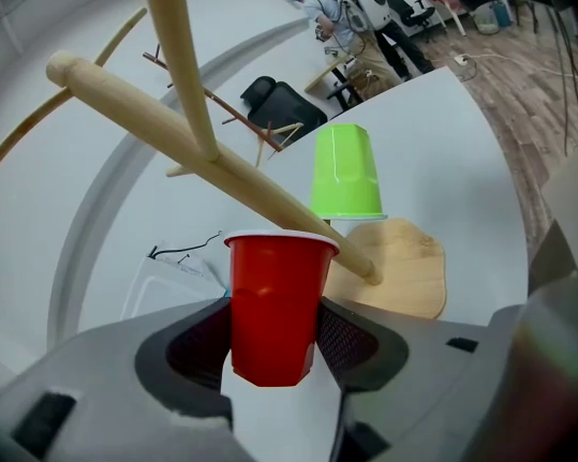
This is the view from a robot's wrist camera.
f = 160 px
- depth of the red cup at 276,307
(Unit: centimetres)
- The depth is 7.3 centimetres.
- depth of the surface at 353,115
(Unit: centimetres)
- The depth is 39.4 centimetres.
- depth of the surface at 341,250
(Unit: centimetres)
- The depth is 12.9 centimetres.
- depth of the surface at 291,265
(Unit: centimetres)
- The depth is 7.5 centimetres.
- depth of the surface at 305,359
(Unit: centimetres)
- The depth is 7.7 centimetres.
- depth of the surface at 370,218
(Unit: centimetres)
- The depth is 10.6 centimetres.
